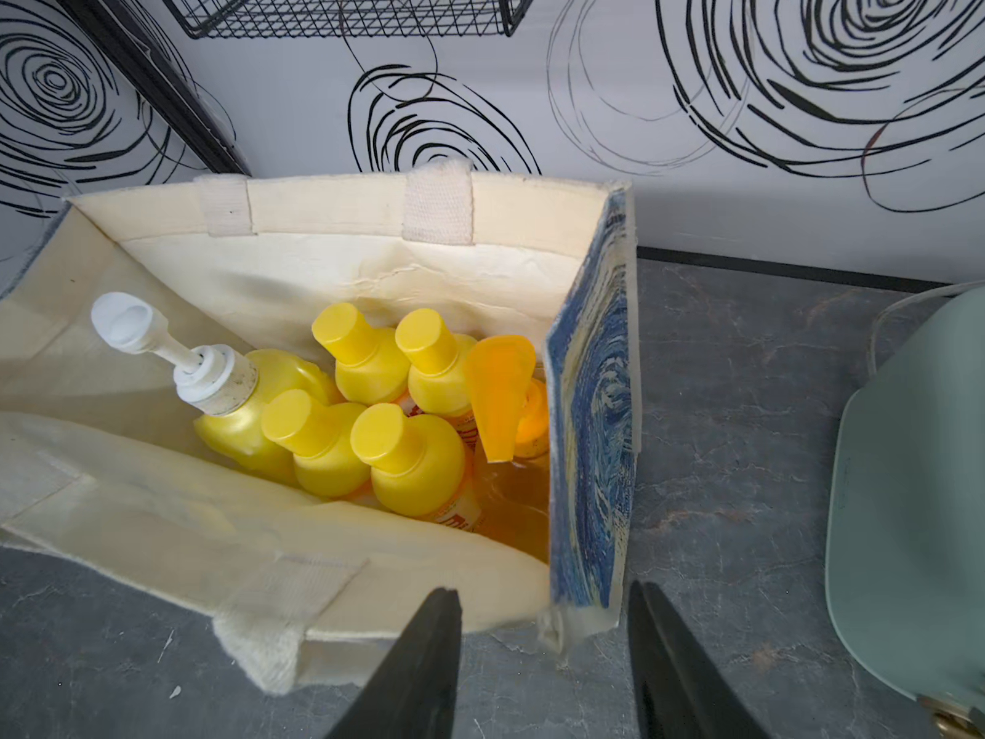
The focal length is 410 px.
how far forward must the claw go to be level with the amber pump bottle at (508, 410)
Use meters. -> Still 0.077 meters.
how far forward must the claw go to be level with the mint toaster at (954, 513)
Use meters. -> Still 0.097 meters.
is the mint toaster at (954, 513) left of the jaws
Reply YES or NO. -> NO
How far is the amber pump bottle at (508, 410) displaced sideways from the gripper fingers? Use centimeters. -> Close to 1.5 centimeters to the left.
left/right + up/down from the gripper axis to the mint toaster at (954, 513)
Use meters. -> Move the gripper 0.210 meters to the right and 0.069 meters down.
